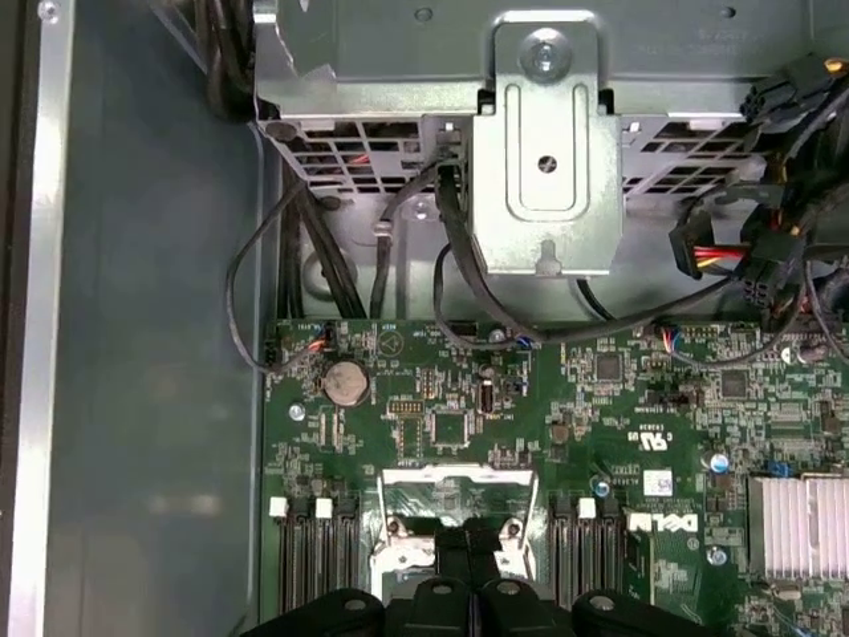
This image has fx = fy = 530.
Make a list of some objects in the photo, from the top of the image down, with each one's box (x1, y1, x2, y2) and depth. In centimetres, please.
- silver metal bracket: [471, 11, 623, 276]; 16.8 cm
- black cable connector: [740, 54, 834, 125]; 15.7 cm
- black cable: [369, 166, 436, 320]; 22.6 cm
- black cable: [436, 167, 735, 342]; 17.6 cm
- black cable: [226, 182, 312, 374]; 23.6 cm
- black cable connector: [669, 210, 715, 280]; 20.6 cm
- black cable connector: [736, 231, 805, 308]; 15.8 cm
- black cable: [432, 244, 515, 352]; 24.4 cm
- black cable: [804, 261, 849, 365]; 23.2 cm
- black cable: [577, 279, 616, 321]; 25.2 cm
- black cable: [670, 287, 805, 370]; 23.3 cm
- green circuit board: [260, 320, 849, 637]; 24.2 cm
- silver metal bracket: [369, 464, 539, 599]; 23.8 cm
- silver heat sink: [750, 478, 849, 580]; 23.0 cm
- black memory slot: [601, 518, 625, 591]; 23.6 cm
- black memory slot: [577, 520, 597, 596]; 23.8 cm

